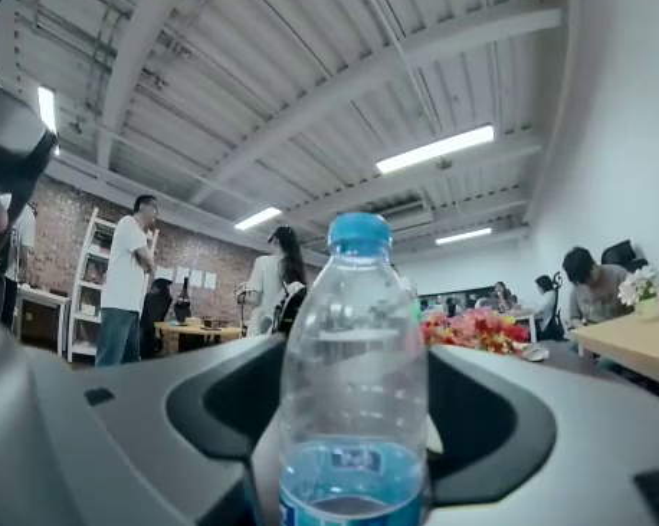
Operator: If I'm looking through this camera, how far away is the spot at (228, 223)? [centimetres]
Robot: 402.8 centimetres.
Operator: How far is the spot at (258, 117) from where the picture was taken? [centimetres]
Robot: 220.8 centimetres.
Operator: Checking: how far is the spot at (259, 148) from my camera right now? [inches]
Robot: 92.3 inches.
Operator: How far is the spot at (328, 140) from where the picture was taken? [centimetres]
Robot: 255.6 centimetres.
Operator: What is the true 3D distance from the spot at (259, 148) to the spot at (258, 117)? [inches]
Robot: 15.3 inches.
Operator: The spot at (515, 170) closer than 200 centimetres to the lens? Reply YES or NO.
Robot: NO.
